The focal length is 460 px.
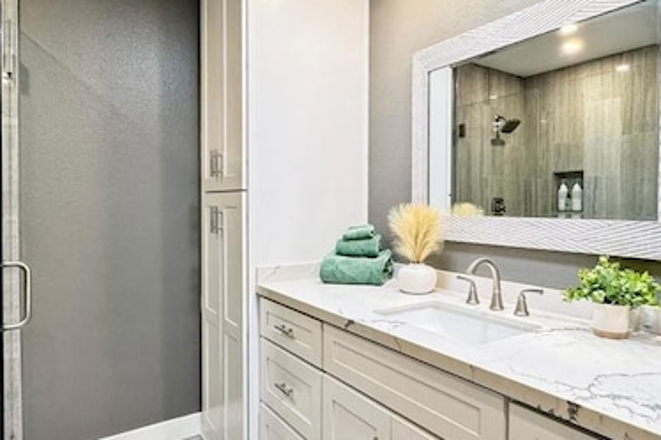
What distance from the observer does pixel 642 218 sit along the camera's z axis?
3.94 ft

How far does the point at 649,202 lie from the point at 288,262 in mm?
1494

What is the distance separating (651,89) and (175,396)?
2.63 meters

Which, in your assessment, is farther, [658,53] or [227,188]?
[227,188]

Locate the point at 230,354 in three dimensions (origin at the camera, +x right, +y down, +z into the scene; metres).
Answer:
(-0.45, 0.62, 2.31)

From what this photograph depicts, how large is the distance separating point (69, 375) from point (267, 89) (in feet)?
5.48

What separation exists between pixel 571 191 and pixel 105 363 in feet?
7.64

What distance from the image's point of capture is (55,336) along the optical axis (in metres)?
2.44

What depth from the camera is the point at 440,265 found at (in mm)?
1954

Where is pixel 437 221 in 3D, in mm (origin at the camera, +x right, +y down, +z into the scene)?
(451, 4, 1873)

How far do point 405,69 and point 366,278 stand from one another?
97 centimetres

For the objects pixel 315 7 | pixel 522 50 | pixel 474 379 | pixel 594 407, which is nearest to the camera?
pixel 594 407

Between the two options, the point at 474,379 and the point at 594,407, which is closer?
the point at 594,407

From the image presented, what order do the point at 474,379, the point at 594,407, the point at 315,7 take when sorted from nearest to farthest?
1. the point at 594,407
2. the point at 474,379
3. the point at 315,7

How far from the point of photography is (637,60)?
1.21m

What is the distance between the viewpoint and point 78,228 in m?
2.46

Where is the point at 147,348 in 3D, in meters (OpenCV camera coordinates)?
(-0.92, 0.66, 2.62)

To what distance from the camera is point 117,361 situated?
8.39ft

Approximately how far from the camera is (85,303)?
97.8 inches

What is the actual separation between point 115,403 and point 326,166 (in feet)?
5.23

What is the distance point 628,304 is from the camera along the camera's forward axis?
1.13 metres

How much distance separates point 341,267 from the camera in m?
2.04

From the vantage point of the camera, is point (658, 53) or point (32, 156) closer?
point (658, 53)
